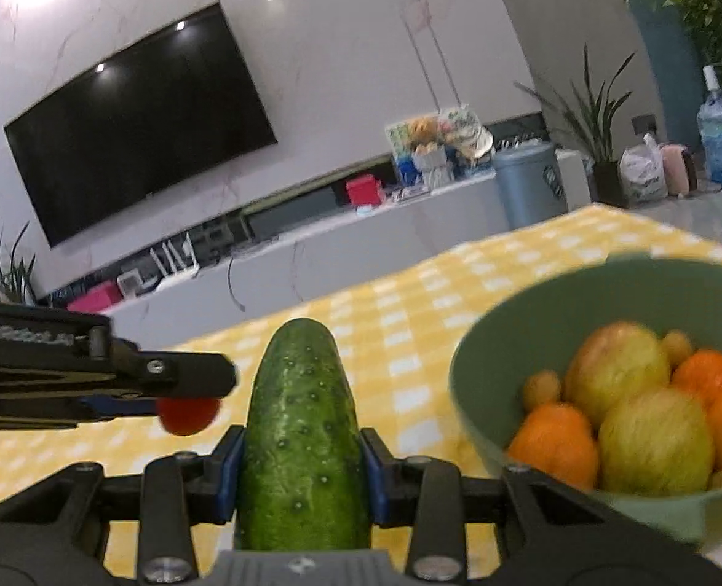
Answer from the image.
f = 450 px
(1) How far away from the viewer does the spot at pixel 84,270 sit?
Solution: Close to 199.4cm.
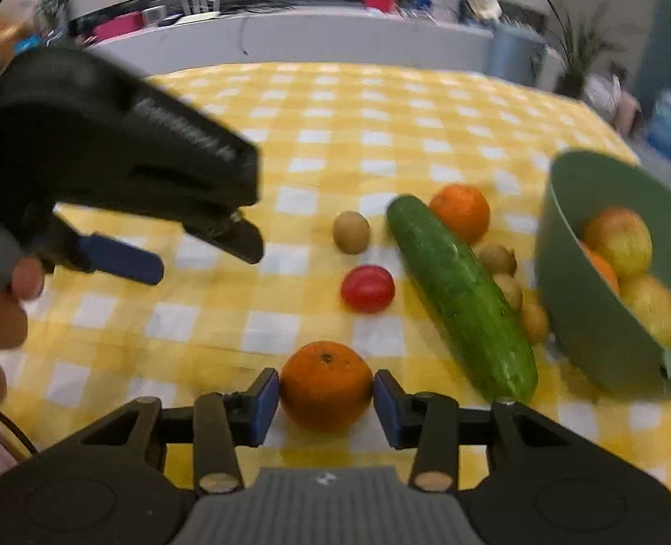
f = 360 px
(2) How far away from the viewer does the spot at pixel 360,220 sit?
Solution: Close to 23.9cm.
